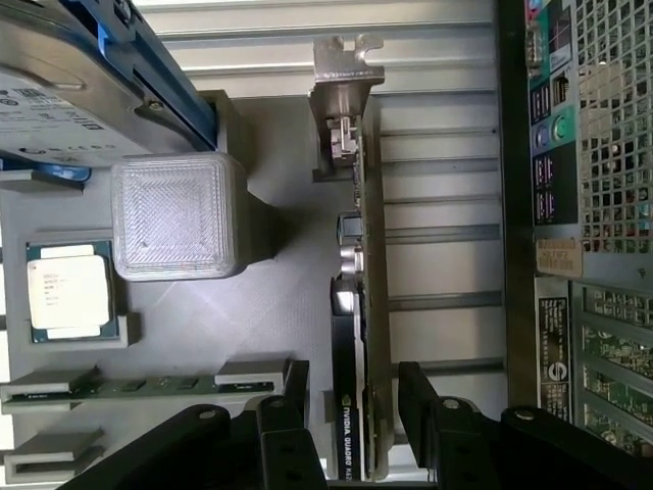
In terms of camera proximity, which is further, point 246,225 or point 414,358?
point 414,358

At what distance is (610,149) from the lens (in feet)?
0.510

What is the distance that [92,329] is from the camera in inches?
8.40

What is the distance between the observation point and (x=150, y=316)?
227mm

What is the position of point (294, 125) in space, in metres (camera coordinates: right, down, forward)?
(-0.019, -0.070, 0.228)

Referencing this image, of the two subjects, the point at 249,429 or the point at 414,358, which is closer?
the point at 249,429

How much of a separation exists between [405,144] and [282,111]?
0.240 ft

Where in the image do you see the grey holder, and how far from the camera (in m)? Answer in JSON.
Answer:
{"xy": [275, 296], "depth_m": 0.229}

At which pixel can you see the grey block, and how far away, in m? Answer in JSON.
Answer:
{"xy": [179, 214], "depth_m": 0.090}

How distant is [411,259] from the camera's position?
0.234 meters

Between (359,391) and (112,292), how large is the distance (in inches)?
5.70

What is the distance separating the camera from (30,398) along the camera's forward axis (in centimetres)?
20.6

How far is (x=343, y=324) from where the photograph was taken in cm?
15.4

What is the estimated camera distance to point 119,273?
9.0 cm

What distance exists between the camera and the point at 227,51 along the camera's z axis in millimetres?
232

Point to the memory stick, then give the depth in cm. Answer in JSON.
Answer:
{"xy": [153, 385], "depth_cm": 21.9}

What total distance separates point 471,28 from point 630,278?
0.164m

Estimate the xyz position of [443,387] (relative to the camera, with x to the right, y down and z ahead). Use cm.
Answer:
(6.8, 8.1, 23.5)

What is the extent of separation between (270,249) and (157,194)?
0.130 m

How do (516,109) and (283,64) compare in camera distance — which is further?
(283,64)

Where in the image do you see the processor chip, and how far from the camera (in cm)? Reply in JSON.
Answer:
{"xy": [66, 290], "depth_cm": 21.2}
